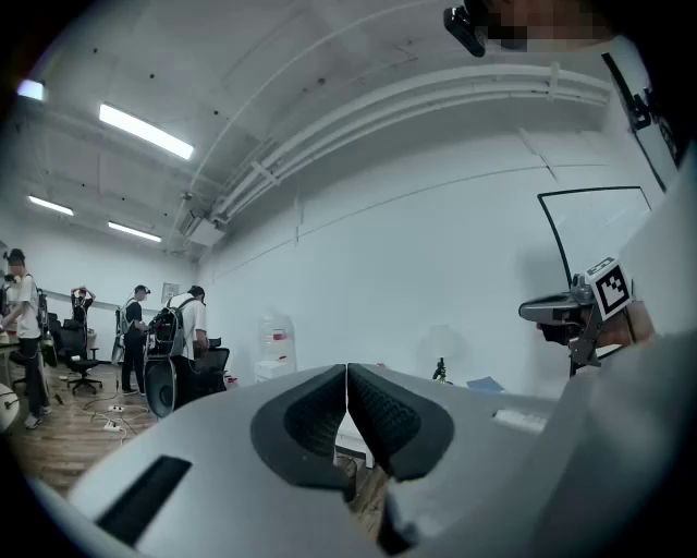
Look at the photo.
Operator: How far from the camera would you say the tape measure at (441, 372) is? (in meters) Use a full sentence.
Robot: The tape measure at (441, 372) is at a depth of 0.81m.
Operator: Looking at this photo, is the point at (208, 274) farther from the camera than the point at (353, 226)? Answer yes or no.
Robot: Yes.
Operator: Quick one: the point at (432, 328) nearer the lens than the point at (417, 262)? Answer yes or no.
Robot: Yes.
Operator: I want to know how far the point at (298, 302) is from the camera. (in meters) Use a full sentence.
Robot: The point at (298, 302) appears at a camera distance of 1.61m.
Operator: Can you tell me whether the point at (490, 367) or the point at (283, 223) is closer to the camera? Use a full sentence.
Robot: Checking the point at (490, 367) against the point at (283, 223), the one with less depth is the point at (490, 367).
